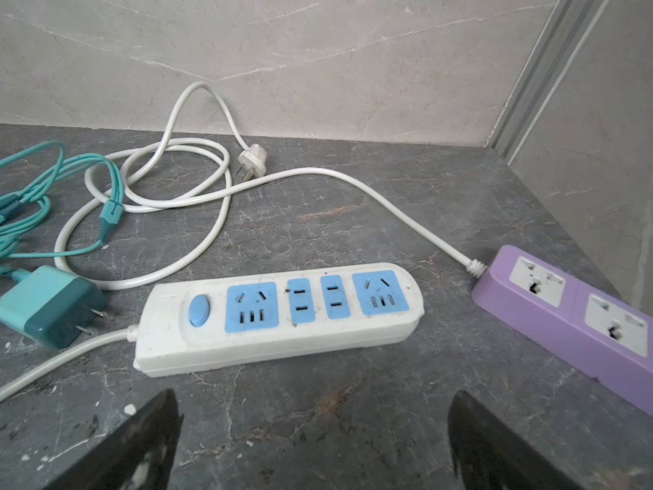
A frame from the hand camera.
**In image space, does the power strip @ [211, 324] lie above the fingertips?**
Yes.

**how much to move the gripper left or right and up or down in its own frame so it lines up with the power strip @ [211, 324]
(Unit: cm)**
In the tool frame, pointing the fingers straight at the power strip @ [211, 324] calls for a shift of 6.5 centimeters to the left and 3.5 centimeters down.

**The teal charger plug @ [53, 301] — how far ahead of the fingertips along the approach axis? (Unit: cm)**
The gripper's remaining advance to be level with the teal charger plug @ [53, 301] is 8.6 centimeters.

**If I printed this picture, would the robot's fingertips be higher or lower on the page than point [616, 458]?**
The robot's fingertips are higher in the picture.

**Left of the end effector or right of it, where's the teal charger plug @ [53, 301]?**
The teal charger plug @ [53, 301] lies to the gripper's left.

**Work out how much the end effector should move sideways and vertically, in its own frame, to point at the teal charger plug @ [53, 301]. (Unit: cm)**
The alignment correction needed for the teal charger plug @ [53, 301] in the tool frame is 17.1 centimeters to the left and 2.5 centimeters down.

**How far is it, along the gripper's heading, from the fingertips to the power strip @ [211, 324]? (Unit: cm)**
The along-axis distance from the fingertips to the power strip @ [211, 324] works out to 7.5 centimeters.

